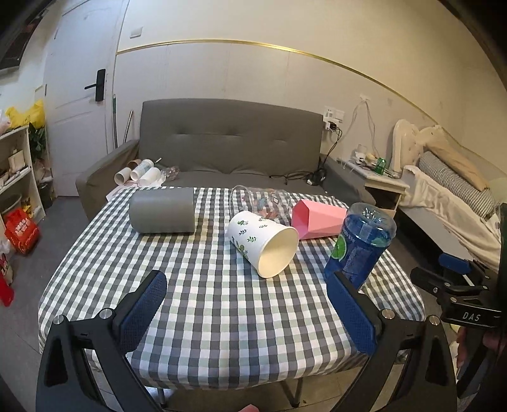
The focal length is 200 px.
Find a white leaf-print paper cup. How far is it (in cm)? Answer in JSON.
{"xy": [261, 238], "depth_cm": 22.3}
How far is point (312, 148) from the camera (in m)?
1.139
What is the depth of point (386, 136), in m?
1.209
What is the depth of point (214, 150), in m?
1.098
